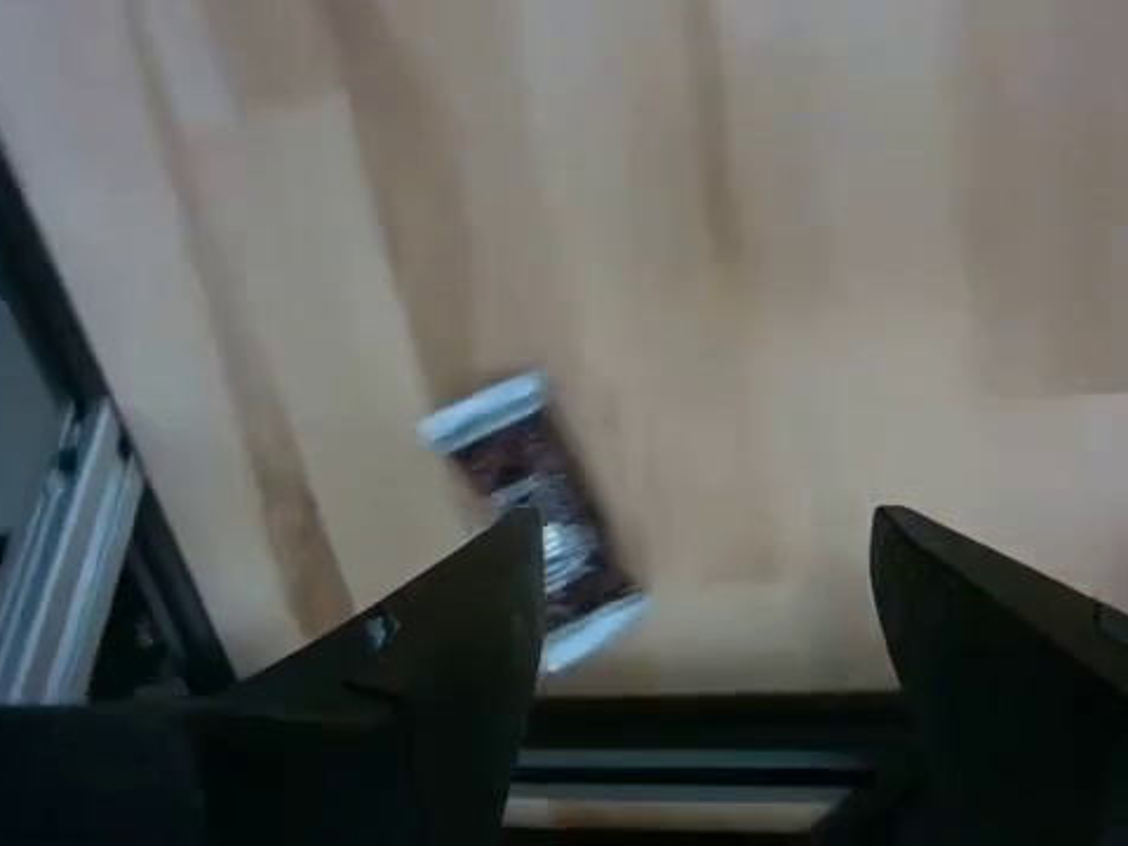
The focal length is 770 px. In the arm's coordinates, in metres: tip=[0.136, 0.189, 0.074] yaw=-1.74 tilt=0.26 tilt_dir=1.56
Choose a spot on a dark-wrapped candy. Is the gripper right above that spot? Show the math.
Dark-wrapped candy: at (560, 494)
Going straight down, the gripper lands at: (786, 368)
Error right in the picture: about -0.052 m
Error up in the picture: about -0.034 m
Picture right, in the arm's axes = (cos(yaw), sin(yaw)) = (cos(-1.74), sin(-1.74)) = (-0.168, -0.986)
Picture up, in the arm's axes = (-sin(yaw), cos(yaw)) = (0.986, -0.168)
Move = error right * picture right + error up * picture up = -0.052 * (-0.168, -0.986) + (-0.034) * (0.986, -0.168) = (-0.025, 0.057) m
Goal = tip + move = (0.136, 0.189) + (-0.025, 0.057) = (0.111, 0.246) m
Distance to move = sqrt((-0.025)^2 + 0.057^2) = 0.062 m
Lined up (within 0.02 m)? 0.062 >= 0.02, so no
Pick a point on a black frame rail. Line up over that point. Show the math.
Black frame rail: at (19, 264)
Going straight down, the gripper lands at: (786, 368)
Error right in the picture: about -0.204 m
Error up in the picture: about 0.017 m
Picture right, in the arm's axes = (cos(yaw), sin(yaw)) = (cos(-1.74), sin(-1.74)) = (-0.168, -0.986)
Picture up, in the arm's axes = (-sin(yaw), cos(yaw)) = (0.986, -0.168)
Move = error right * picture right + error up * picture up = -0.204 * (-0.168, -0.986) + 0.017 * (0.986, -0.168) = (0.051, 0.198) m
Goal = tip + move = (0.136, 0.189) + (0.051, 0.198) = (0.187, 0.387) m
Distance to move = sqrt(0.051^2 + 0.198^2) = 0.204 m
Lined up already (within 0.02 m)? 0.204 >= 0.02, so no
